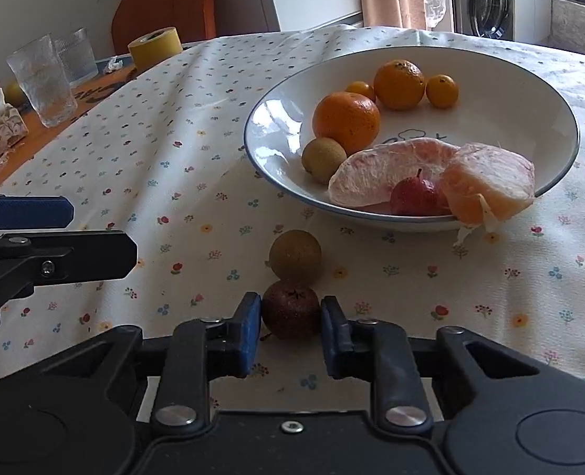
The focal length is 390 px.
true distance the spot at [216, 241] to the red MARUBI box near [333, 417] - not found
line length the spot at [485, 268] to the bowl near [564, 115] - 10.9 cm
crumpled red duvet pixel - not visible
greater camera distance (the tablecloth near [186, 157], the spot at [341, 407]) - the tablecloth near [186, 157]
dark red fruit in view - YES
